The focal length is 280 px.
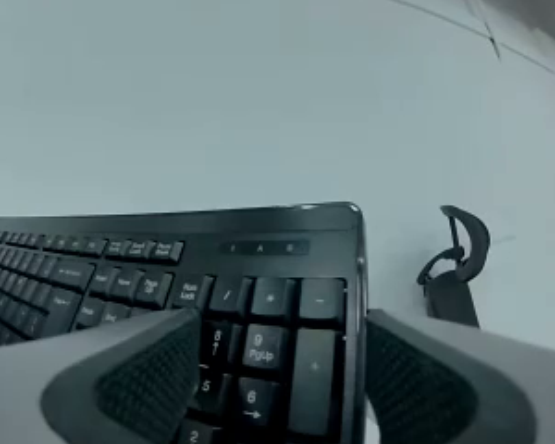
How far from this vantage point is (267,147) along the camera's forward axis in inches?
29.46

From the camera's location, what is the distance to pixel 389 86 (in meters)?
0.90

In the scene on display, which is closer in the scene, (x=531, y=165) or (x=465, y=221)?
(x=465, y=221)

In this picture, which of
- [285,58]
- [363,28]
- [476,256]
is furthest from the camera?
[363,28]

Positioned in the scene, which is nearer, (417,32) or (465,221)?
(465,221)

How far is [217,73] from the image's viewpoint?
73.2 centimetres

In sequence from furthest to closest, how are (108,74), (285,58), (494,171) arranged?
(494,171) > (285,58) > (108,74)

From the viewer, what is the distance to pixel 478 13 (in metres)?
1.19

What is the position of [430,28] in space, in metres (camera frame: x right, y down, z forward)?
(0.731, -0.889, 1.021)

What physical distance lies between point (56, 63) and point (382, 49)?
1.13 meters

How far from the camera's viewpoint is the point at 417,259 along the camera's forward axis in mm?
834

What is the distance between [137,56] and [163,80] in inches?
4.73

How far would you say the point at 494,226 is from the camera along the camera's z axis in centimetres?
95.7

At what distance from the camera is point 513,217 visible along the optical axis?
1.00 meters

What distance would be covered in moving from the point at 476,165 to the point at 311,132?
72.5 cm

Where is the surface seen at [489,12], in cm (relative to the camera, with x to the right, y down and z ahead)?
(142.1, -132.7, 124.7)

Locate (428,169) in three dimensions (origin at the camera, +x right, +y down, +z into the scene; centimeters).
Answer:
(52.7, -17.1, 89.1)

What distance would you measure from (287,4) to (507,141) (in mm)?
1170

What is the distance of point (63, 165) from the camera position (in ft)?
1.98

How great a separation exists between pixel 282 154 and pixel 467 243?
28.44 inches

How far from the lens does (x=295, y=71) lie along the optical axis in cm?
79.9

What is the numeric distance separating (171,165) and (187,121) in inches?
5.21

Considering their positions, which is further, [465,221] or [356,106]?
[356,106]
